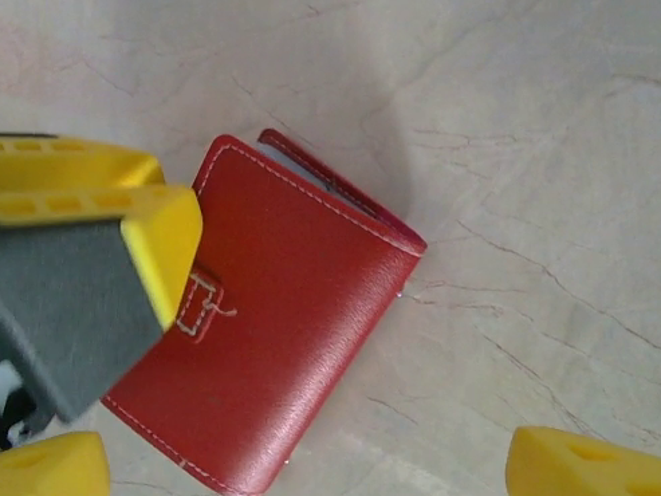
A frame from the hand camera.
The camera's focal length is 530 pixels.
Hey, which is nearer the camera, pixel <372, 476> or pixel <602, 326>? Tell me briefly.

pixel <602, 326>

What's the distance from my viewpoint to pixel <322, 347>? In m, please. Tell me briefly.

Roughly 0.152 m from the viewpoint.

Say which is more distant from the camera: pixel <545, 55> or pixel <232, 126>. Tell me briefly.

The farther one is pixel <232, 126>.

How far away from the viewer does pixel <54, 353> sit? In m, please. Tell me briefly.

About 0.122 m from the camera.

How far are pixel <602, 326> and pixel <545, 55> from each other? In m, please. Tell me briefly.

Looks like 0.073 m.

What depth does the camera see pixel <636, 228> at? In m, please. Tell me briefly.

Looks like 0.130 m.

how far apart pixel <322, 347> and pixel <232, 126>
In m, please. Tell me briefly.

My estimate is 0.107 m.

